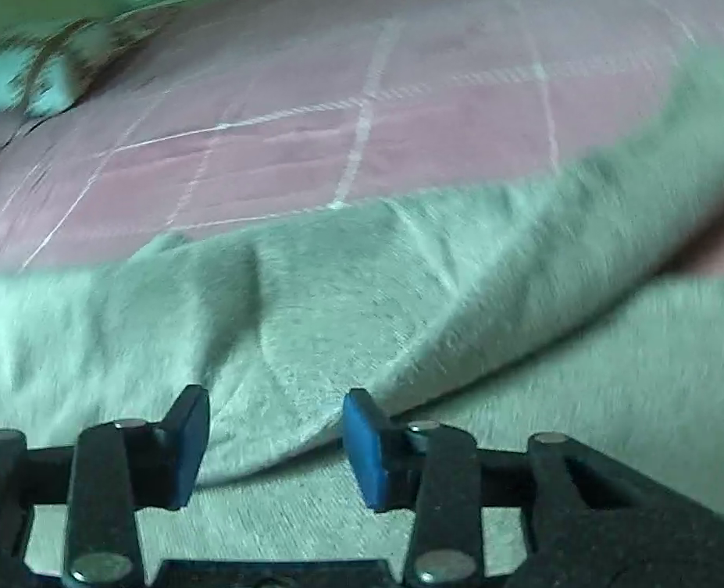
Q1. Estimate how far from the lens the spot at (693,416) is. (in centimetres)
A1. 21.7 centimetres

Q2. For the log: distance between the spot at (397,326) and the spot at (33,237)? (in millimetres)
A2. 455 millimetres

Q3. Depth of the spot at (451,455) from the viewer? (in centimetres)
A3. 9.1 centimetres

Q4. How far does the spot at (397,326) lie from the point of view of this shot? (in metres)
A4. 0.312 metres

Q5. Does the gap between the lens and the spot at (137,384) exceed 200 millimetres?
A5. Yes

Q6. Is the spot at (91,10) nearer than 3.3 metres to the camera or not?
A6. Yes

